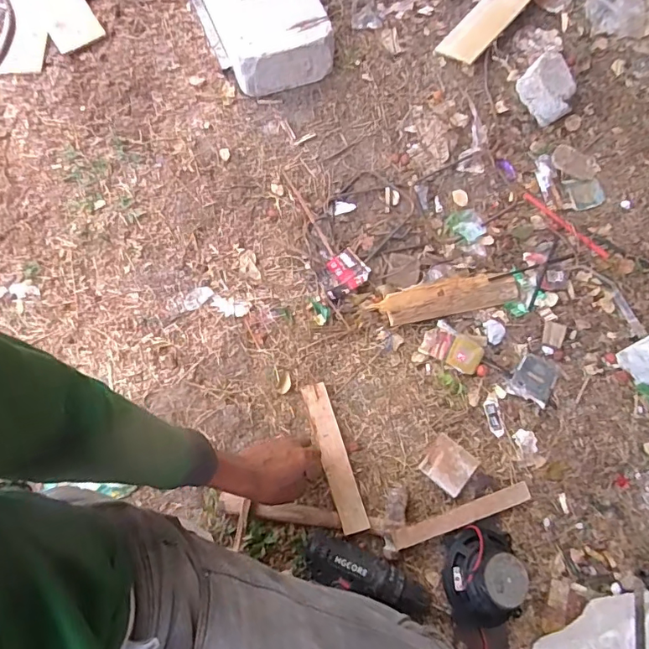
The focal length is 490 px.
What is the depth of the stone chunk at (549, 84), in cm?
97.7
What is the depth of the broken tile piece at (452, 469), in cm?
76.3
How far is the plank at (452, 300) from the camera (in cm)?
87.5
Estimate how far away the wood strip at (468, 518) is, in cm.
72.4
